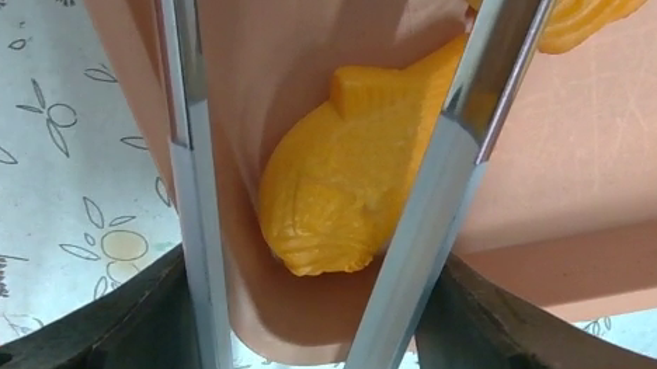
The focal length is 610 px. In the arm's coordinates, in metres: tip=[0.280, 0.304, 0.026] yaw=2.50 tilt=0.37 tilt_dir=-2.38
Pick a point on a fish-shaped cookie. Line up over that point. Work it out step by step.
Fish-shaped cookie: pixel (341, 169)
Spot straight below the gripper: (308, 247)
Error right in the image ≈ 0.007 m
Error up in the image ≈ 0.028 m
Image right, in the arm's axes = (cos(yaw), sin(yaw)) = (cos(2.50), sin(2.50)) = (-0.801, 0.598)
Image up, in the arm's axes = (-sin(yaw), cos(yaw)) = (-0.598, -0.801)
Move = error right × image right + error up × image up = 0.007 × (-0.801, 0.598) + 0.028 × (-0.598, -0.801) = (-0.022, -0.018) m
New position = tip + move = (0.280, 0.304) + (-0.022, -0.018) = (0.258, 0.286) m
Distance to move = √((-0.022)² + (-0.018)²) = 0.028 m
Lined up to begin with (within 0.02 m)? 0.028 ≥ 0.02, so no
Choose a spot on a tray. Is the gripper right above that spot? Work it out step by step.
Tray: pixel (597, 232)
Spot straight below the gripper: (308, 247)
Error right in the image ≈ 0.074 m
Error up in the image ≈ -0.001 m
Image right, in the arm's axes = (cos(yaw), sin(yaw)) = (cos(2.50), sin(2.50)) = (-0.801, 0.598)
Image up, in the arm's axes = (-sin(yaw), cos(yaw)) = (-0.598, -0.801)
Move = error right × image right + error up × image up = 0.074 × (-0.801, 0.598) + (-0.001) × (-0.598, -0.801) = (-0.059, 0.045) m
New position = tip + move = (0.280, 0.304) + (-0.059, 0.045) = (0.221, 0.349) m
Distance to move = √((-0.059)² + 0.045²) = 0.074 m
Lined up (within 0.02 m)? 0.074 ≥ 0.02, so no
